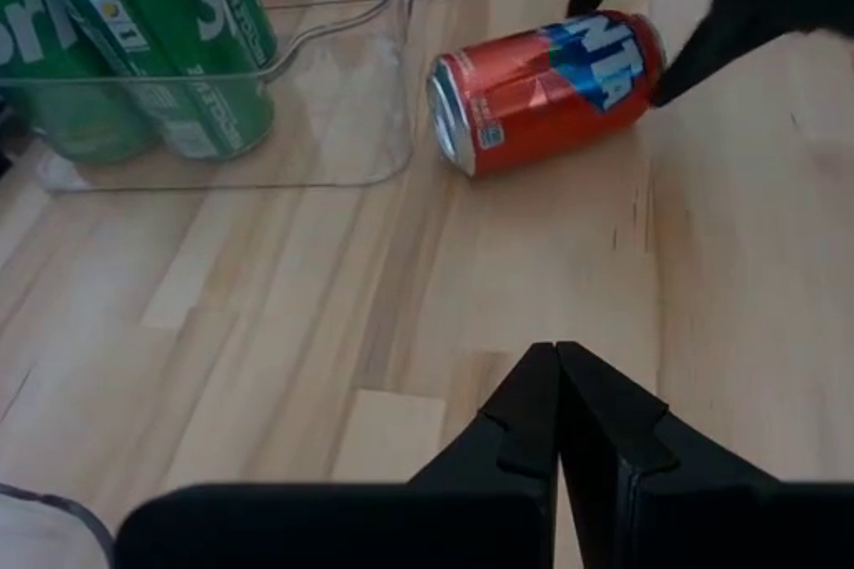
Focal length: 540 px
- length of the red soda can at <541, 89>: 0.127 m
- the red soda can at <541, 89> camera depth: 0.275 m
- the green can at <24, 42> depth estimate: 0.247 m
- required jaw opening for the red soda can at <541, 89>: 0.064 m
